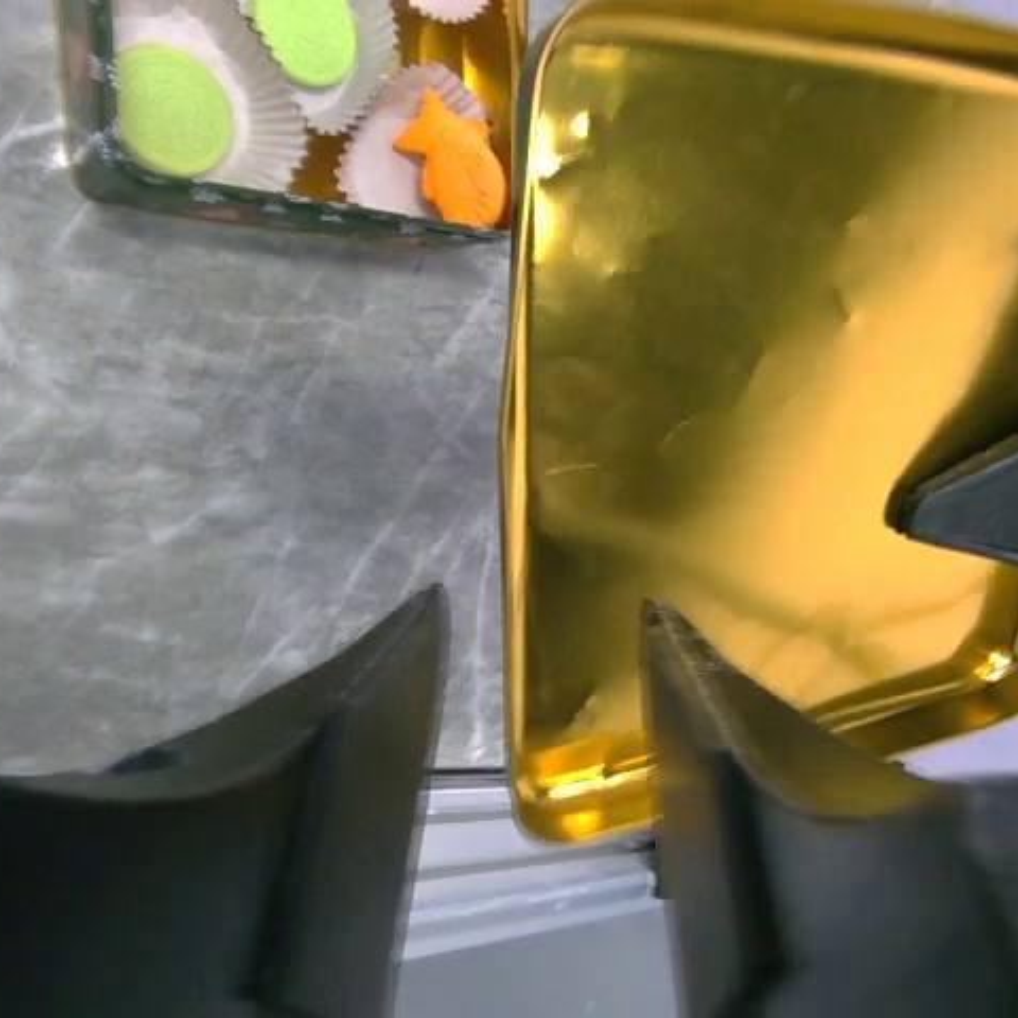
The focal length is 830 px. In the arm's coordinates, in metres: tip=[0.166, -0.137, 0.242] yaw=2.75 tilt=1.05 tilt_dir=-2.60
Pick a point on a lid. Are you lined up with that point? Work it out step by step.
Lid: pixel (840, 242)
Spot straight below the gripper: (115, 510)
Error right in the picture ≈ 0.069 m
Error up in the picture ≈ 0.073 m
Picture right, in the arm's axes = (cos(yaw), sin(yaw)) = (cos(2.75), sin(2.75)) = (-0.924, 0.382)
Picture up, in the arm's axes = (-sin(yaw), cos(yaw)) = (-0.382, -0.924)
Move = error right × picture right + error up × picture up = 0.069 × (-0.924, 0.382) + 0.073 × (-0.382, -0.924) = (-0.092, -0.041) m
Target = tip + move = (0.166, -0.137) + (-0.092, -0.041) = (0.074, -0.178) m
Distance to move = √((-0.092)² + (-0.041)²) = 0.101 m
Lined up (within 0.02 m)? 0.101 ≥ 0.02, so no
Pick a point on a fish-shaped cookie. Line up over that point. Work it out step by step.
Fish-shaped cookie: pixel (463, 174)
Spot straight below the gripper: (115, 510)
Error right in the picture ≈ 0.135 m
Error up in the picture ≈ 0.144 m
Picture right, in the arm's axes = (cos(yaw), sin(yaw)) = (cos(2.75), sin(2.75)) = (-0.924, 0.382)
Picture up, in the arm's axes = (-sin(yaw), cos(yaw)) = (-0.382, -0.924)
Move = error right × picture right + error up × picture up = 0.135 × (-0.924, 0.382) + 0.144 × (-0.382, -0.924) = (-0.180, -0.081) m
Target = tip + move = (0.166, -0.137) + (-0.180, -0.081) = (-0.014, -0.218) m
Distance to move = √((-0.180)² + (-0.081)²) = 0.197 m
Already lined up (within 0.02 m)? 0.197 ≥ 0.02, so no
